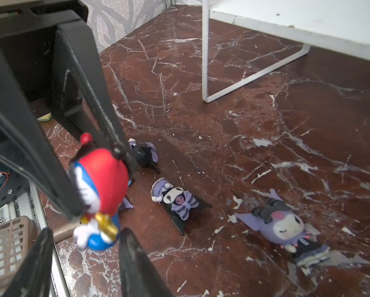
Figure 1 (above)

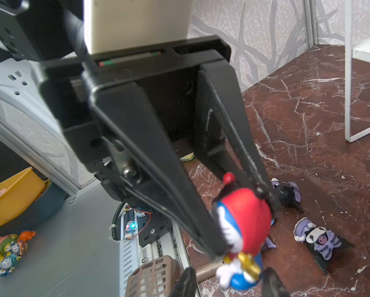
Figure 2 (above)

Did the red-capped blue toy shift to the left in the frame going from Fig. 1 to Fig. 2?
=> no
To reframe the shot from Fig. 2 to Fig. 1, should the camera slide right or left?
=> right
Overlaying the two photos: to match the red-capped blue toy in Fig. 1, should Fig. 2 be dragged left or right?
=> left
